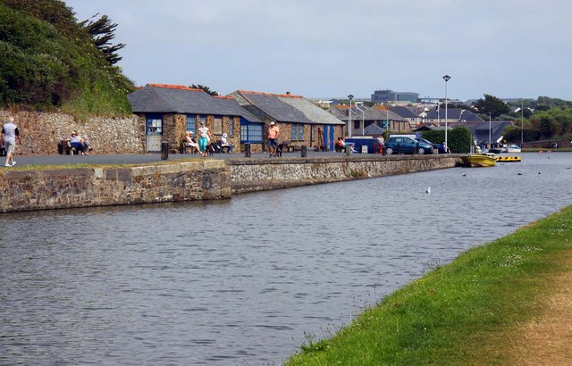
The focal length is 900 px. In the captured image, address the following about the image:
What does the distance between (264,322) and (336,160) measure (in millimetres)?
43695

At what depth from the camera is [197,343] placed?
44.8 feet

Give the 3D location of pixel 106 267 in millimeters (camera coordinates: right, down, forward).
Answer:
(-4231, 1994, 21203)

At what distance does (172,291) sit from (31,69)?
3513 centimetres

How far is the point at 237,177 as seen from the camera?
146 ft

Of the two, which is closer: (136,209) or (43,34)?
(136,209)

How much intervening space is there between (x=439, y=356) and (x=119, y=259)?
13.8m

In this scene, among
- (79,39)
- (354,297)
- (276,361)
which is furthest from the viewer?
(79,39)

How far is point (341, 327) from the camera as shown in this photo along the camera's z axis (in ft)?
45.0

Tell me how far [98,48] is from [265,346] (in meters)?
63.6

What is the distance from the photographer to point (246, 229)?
29.6 metres

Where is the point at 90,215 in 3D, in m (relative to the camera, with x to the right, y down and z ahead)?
(-6.99, 1.17, 32.16)

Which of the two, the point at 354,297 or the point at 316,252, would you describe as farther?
the point at 316,252

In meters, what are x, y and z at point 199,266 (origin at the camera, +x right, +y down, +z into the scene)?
(-2.06, 2.00, 21.47)

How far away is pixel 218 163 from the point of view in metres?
40.3

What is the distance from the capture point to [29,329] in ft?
47.5

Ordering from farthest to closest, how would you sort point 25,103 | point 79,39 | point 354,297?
point 79,39 > point 25,103 > point 354,297

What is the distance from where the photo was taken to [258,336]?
46.2ft

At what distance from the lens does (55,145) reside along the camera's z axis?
171 feet

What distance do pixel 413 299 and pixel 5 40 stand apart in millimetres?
42742

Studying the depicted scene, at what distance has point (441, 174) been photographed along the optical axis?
2815 inches

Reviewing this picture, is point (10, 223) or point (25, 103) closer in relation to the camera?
point (10, 223)

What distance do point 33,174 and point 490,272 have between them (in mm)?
20891
